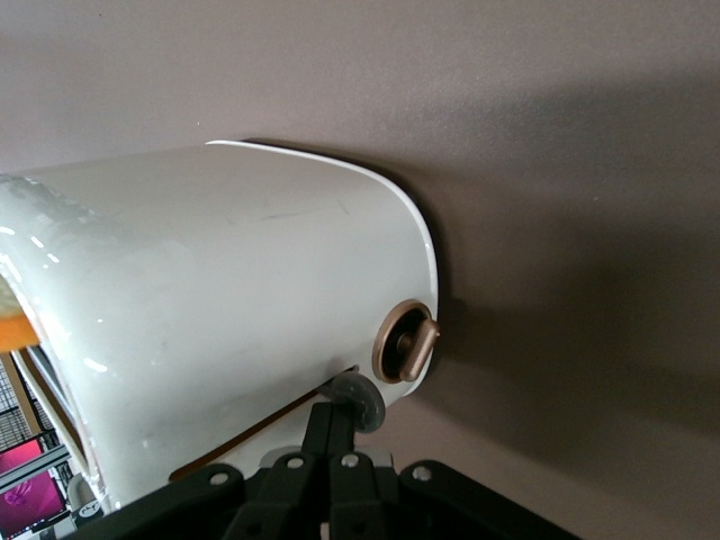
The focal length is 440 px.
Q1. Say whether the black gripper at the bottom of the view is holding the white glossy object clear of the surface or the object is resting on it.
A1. The white object is resting on the surface.

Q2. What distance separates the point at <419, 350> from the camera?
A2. 19.4 centimetres.

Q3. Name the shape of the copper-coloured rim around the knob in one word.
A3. Round

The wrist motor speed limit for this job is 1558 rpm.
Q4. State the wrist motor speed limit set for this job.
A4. 1558 rpm

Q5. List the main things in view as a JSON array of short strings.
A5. ["white glossy appliance", "copper-coloured knob", "black gripper", "grey-brown surface"]

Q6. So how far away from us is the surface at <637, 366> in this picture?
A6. 17.2 centimetres.

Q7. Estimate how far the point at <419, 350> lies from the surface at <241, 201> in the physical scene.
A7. 9.9 centimetres.

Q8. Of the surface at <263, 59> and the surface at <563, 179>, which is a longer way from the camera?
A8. The surface at <263, 59>.

